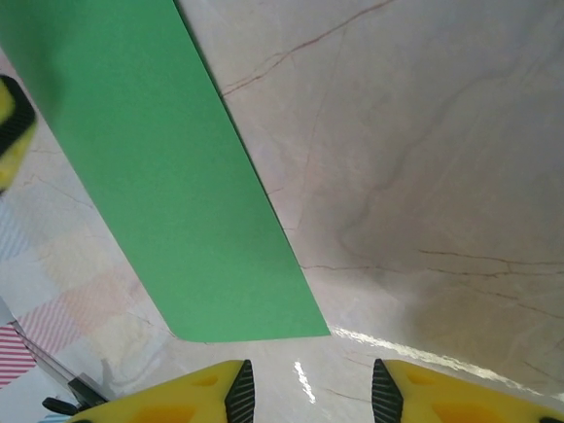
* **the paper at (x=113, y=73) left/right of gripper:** Left
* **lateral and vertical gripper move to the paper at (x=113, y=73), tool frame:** Left 6.4 centimetres; up 6.5 centimetres
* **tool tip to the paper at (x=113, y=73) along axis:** 6.3 centimetres
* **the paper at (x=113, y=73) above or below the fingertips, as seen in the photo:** Above
